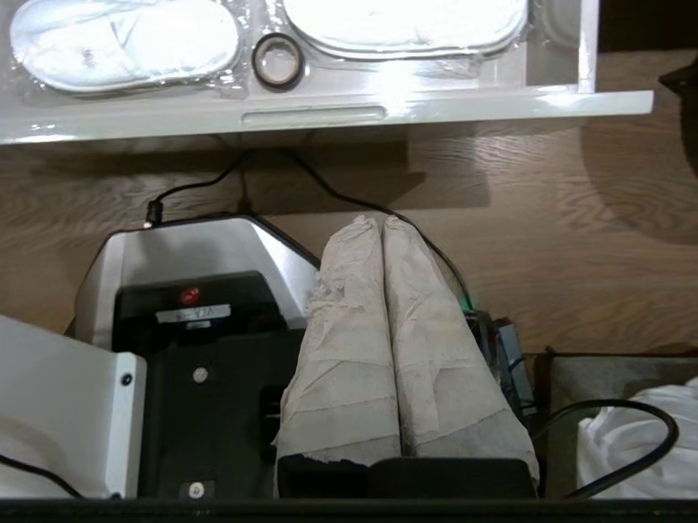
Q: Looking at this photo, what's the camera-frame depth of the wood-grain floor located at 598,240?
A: 0.963 metres
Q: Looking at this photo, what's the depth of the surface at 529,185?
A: 0.957 metres
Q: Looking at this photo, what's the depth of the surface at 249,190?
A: 0.991 metres
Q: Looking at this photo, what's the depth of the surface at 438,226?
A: 0.979 metres
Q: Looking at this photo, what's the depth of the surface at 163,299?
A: 0.777 metres
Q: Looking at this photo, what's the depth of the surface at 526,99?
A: 0.372 metres
